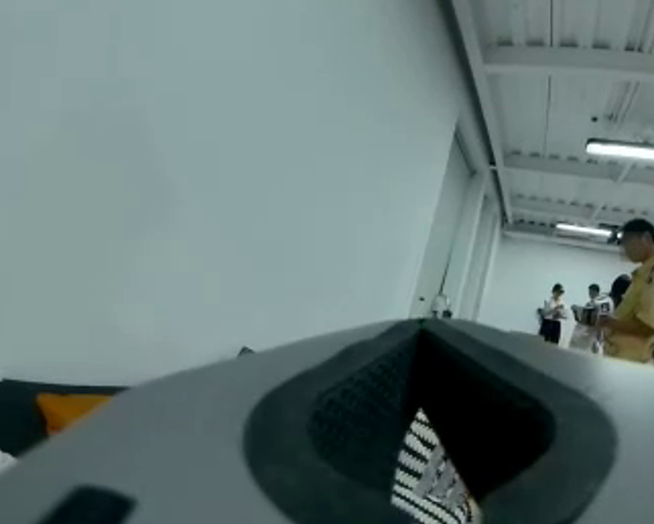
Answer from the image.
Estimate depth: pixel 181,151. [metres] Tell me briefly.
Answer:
Relative to the camera, pixel 181,151 sits at a depth of 0.600 m.
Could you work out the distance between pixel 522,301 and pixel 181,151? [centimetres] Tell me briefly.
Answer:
The vector from pixel 522,301 to pixel 181,151 has a length of 452.9 cm.
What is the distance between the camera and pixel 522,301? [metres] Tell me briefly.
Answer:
In camera coordinates, pixel 522,301 has a depth of 3.861 m.
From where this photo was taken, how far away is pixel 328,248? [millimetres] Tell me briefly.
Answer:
Pixel 328,248 appears at a camera distance of 1085 mm.
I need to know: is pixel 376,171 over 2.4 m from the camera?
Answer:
no
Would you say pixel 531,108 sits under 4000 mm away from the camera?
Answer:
yes
